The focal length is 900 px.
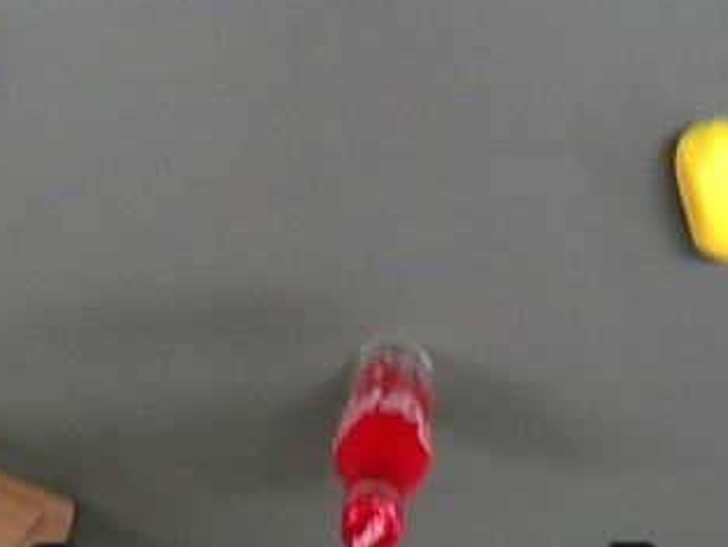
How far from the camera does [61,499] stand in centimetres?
63.1

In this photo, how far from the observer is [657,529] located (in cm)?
60.2

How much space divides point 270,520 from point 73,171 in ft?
0.883

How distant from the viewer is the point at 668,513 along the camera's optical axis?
0.598 meters

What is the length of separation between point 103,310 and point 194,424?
0.097 metres

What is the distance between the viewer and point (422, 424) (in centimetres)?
49.7

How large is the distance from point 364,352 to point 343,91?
16.7 cm

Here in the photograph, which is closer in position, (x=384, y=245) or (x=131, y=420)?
(x=384, y=245)

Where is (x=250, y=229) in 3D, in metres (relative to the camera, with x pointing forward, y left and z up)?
(0.569, 0.071, 0.028)

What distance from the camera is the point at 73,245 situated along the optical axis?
0.583m

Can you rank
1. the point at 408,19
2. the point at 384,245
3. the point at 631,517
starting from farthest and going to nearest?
the point at 631,517 > the point at 384,245 > the point at 408,19

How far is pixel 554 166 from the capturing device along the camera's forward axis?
0.542 meters

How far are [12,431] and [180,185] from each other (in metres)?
0.215

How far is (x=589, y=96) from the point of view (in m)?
0.528

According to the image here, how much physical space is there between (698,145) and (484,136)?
4.87 inches

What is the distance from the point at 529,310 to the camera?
568 mm

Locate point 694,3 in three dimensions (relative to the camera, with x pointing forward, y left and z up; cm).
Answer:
(50.9, -19.2, 15.7)

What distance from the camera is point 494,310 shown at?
1.870ft

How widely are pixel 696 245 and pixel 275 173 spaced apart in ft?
0.867

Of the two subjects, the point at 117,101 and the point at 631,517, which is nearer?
the point at 117,101

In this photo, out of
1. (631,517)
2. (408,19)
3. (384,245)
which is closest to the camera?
(408,19)

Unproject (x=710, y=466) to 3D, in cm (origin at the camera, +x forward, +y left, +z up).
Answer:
(58.6, -22.9, -12.8)
